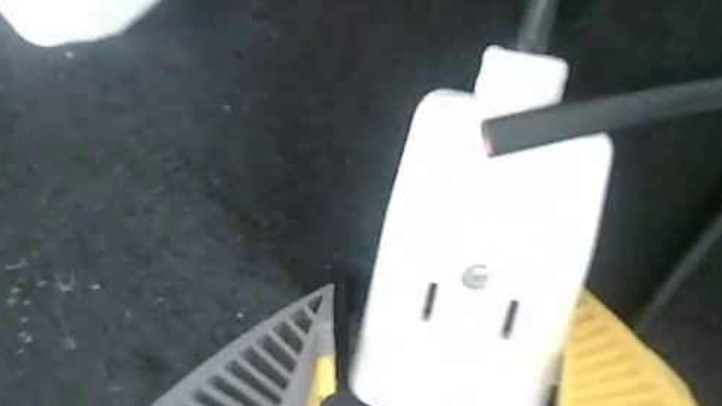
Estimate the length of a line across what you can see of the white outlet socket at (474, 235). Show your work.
Physical size ≈ 3.2 cm
Opposite edges: (386, 213), (589, 264)
Size in pixels = √((589 - 386)² + (264 - 213)²) = 209 px
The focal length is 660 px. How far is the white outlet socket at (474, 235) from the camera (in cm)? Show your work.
Distance from the camera = focal length × physical size / size in pixels = 660 × 3.2 / 209 = 10.1 cm
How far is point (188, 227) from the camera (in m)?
0.114
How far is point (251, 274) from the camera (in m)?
0.117
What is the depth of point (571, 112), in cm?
9.3
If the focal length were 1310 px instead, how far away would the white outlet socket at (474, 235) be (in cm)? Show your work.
Distance from the camera = focal length × physical size / size in pixels = 1310 × 3.2 / 209 = 20.1 cm
